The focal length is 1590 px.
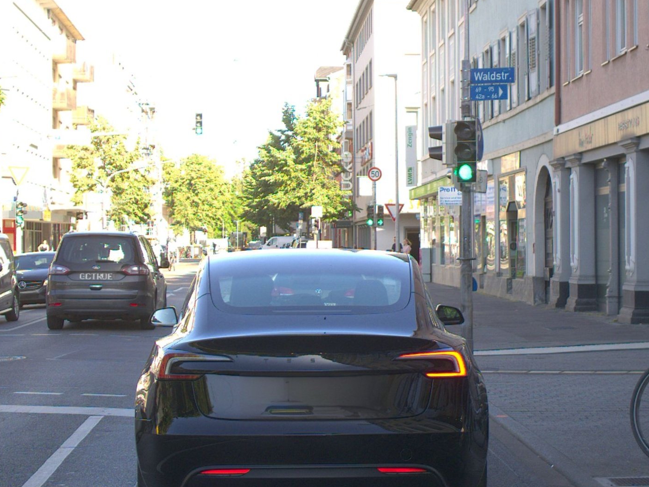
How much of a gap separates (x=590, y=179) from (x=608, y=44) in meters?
2.91

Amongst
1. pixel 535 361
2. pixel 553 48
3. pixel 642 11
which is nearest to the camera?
pixel 535 361

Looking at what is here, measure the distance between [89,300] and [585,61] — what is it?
1313cm

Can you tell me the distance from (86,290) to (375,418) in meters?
19.2

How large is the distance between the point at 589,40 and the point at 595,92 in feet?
4.62

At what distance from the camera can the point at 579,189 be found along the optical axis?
1355 inches

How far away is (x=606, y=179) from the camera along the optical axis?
107ft

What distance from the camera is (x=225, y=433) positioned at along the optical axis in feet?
24.6

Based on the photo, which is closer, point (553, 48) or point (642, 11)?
point (642, 11)

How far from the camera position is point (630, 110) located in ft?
94.8

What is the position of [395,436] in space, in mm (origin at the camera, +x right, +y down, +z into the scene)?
(333, 894, 7434)

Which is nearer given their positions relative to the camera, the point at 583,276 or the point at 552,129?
the point at 583,276

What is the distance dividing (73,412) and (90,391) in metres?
1.83

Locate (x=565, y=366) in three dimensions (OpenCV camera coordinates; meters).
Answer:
(2.85, 1.45, 18.89)

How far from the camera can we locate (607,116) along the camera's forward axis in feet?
102

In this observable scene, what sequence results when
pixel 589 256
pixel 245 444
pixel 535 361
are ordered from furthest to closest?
pixel 589 256, pixel 535 361, pixel 245 444

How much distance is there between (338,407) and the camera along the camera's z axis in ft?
24.4

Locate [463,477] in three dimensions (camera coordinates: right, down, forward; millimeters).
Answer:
(646, 1079, 7391)

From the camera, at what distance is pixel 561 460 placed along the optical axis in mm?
10902

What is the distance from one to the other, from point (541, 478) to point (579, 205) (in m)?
24.8

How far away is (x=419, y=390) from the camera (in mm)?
7478

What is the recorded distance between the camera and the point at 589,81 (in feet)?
109

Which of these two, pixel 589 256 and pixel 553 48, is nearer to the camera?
pixel 589 256
